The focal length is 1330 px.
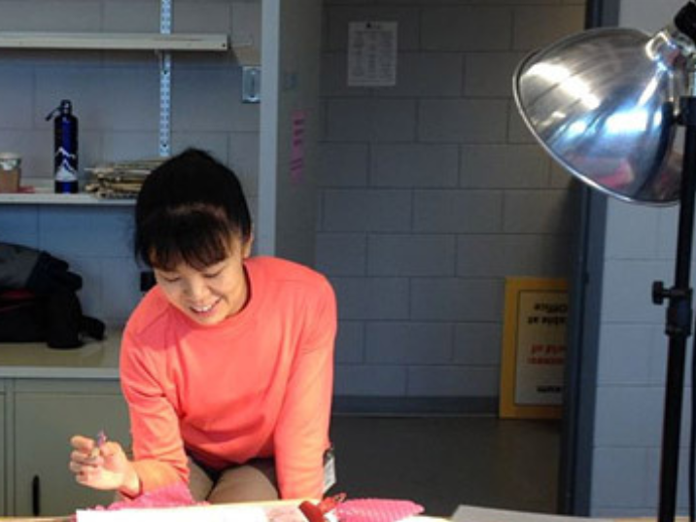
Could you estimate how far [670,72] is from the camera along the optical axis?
1.39 metres

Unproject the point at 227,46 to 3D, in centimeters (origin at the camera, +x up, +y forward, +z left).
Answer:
(61, 381, 35)

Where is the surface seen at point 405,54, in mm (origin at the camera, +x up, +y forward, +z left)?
(862, 5635, -237)

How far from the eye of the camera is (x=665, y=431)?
4.72 feet

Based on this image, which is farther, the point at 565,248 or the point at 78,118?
the point at 565,248

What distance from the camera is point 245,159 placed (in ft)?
13.4

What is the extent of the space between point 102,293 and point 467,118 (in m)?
2.13

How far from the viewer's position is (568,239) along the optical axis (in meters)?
5.80

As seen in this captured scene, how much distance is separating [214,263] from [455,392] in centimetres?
384

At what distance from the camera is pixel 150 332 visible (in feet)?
7.48

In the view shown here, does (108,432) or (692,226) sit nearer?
(692,226)

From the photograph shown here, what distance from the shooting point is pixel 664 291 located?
1.39m

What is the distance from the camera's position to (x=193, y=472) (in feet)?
7.84

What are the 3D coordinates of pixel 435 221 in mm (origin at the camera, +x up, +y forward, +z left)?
(169, 5725, -371)

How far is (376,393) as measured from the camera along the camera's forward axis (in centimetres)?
577

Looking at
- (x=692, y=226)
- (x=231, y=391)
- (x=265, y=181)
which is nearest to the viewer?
(x=692, y=226)

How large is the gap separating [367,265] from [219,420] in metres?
3.36

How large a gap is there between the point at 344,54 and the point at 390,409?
153 cm

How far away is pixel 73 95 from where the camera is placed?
4.01 m

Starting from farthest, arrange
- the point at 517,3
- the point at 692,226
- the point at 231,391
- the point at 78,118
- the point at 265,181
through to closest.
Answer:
the point at 517,3 > the point at 78,118 > the point at 265,181 > the point at 231,391 > the point at 692,226

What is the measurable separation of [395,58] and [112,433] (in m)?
2.57

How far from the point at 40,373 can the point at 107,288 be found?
617 millimetres

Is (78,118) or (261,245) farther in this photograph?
(78,118)
